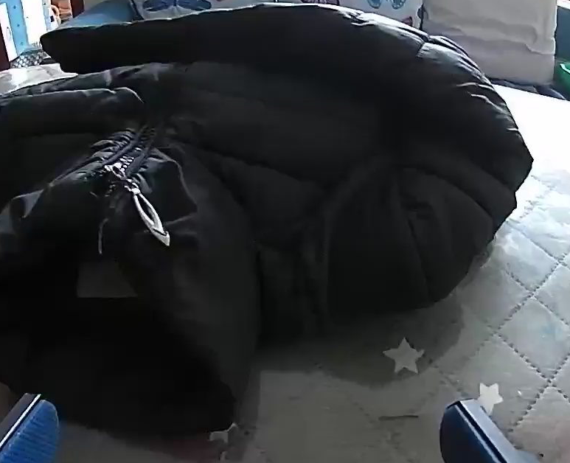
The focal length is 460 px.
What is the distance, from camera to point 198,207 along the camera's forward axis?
0.188m

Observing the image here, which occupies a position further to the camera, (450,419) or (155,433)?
(155,433)

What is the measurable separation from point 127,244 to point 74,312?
63 millimetres

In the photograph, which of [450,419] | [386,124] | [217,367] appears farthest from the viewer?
[386,124]

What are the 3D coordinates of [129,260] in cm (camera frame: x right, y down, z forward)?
(-6.1, 1.1, 17.0)

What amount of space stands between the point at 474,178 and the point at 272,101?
110mm

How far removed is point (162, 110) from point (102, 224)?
0.251 feet

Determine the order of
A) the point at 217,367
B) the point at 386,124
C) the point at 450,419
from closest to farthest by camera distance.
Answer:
the point at 450,419 < the point at 217,367 < the point at 386,124

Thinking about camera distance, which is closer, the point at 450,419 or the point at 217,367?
the point at 450,419

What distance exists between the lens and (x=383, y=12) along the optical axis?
1.429 meters

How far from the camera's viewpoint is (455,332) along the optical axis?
0.834 ft

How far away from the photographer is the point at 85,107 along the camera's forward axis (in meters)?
0.227

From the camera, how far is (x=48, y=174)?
230 millimetres

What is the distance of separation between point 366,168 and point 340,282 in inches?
2.29

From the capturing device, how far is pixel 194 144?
21.0cm

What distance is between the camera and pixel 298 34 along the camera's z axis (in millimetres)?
235

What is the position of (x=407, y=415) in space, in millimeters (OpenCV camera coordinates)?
(64, 93, 213)

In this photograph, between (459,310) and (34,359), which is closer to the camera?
(34,359)

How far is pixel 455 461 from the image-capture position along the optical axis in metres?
0.093

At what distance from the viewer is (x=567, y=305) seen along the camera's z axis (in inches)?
10.50

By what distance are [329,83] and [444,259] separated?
0.110 meters

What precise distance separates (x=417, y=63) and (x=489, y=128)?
5.0cm

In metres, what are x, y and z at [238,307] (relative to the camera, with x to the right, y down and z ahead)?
(-0.020, 0.032, 0.190)
